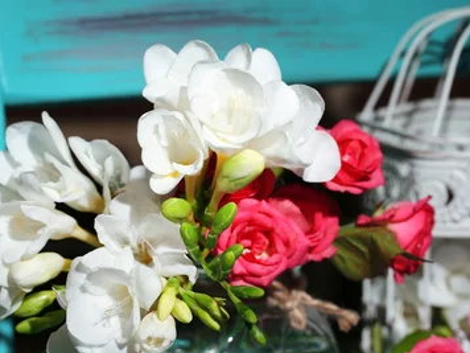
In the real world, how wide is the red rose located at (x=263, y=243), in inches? About 1.5 inches
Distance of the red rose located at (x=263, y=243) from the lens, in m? About 0.894 meters
